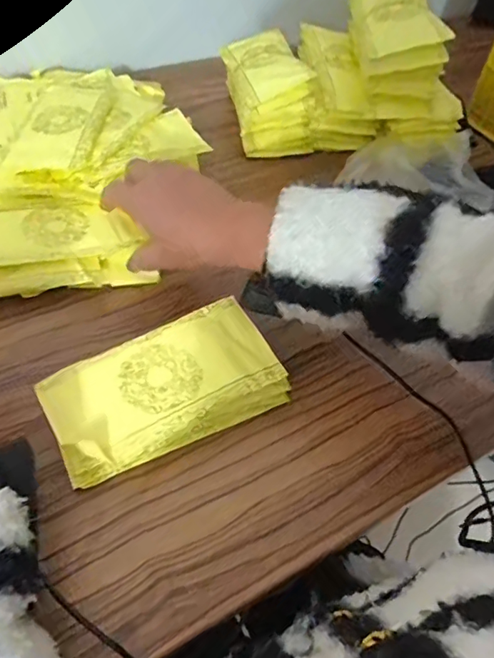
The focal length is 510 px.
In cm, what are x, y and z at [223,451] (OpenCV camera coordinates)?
(-1.9, 9.7, 40.1)

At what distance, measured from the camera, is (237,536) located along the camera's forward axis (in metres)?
0.356

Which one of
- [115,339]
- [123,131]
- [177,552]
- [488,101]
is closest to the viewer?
[177,552]

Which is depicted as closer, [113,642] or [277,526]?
[113,642]

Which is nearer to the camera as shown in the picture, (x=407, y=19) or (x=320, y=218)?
(x=320, y=218)

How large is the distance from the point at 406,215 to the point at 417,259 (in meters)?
0.034

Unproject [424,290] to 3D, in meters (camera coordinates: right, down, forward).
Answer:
(0.117, -0.026, 0.334)

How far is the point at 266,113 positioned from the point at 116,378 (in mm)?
392

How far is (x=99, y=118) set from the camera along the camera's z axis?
0.555 meters

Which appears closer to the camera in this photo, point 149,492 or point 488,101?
point 149,492

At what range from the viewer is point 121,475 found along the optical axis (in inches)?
14.81

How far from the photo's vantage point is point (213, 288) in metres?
0.458

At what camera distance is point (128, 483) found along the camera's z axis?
374mm

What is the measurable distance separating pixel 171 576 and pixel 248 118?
501 mm

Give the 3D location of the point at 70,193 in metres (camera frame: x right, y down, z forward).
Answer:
(-0.177, -0.136, 0.509)

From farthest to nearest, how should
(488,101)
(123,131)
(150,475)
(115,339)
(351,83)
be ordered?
(488,101), (351,83), (123,131), (115,339), (150,475)

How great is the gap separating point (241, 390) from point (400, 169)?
0.321 meters

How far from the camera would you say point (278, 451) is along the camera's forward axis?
40.6 centimetres

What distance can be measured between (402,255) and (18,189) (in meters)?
0.379

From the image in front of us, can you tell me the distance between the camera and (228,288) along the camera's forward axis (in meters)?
0.453

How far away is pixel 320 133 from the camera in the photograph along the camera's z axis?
641 mm

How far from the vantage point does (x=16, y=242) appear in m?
0.463

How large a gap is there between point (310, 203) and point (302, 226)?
0.068 ft
